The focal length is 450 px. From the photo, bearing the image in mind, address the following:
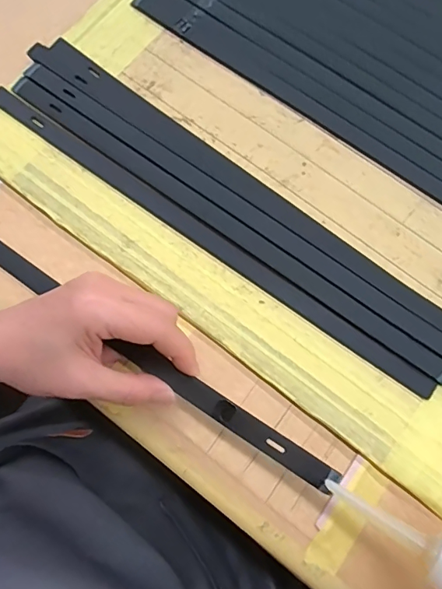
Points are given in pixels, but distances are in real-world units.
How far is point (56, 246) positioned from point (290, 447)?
0.228 m

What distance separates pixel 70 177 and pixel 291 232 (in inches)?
7.06

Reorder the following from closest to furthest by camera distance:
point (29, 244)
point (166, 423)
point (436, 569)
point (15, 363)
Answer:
point (436, 569) → point (15, 363) → point (166, 423) → point (29, 244)

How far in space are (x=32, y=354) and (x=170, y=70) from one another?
270mm

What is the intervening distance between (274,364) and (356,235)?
4.75 inches

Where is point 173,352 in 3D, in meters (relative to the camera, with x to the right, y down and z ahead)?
(-0.029, 0.036, 0.276)

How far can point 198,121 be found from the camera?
0.373 m

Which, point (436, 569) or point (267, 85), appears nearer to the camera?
point (436, 569)

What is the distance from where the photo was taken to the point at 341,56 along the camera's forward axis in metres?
0.402

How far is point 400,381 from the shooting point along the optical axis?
0.319 m

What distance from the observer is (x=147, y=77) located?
1.261 ft

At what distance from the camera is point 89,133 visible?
0.364m

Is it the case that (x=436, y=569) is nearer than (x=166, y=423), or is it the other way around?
(x=436, y=569)

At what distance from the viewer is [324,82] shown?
0.397 meters

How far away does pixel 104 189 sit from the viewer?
14.04 inches

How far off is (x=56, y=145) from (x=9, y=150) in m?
0.036

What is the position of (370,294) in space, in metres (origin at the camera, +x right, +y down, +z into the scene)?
(0.114, 0.000, 0.334)

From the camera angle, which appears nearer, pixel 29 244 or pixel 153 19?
pixel 29 244

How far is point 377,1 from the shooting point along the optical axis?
0.411m

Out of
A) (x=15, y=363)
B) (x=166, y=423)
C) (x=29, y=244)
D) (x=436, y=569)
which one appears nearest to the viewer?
(x=436, y=569)

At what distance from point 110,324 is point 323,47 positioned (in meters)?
0.322

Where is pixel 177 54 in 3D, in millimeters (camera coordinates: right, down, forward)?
(-38, -208, 393)

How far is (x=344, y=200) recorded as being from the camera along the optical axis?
35.5 centimetres
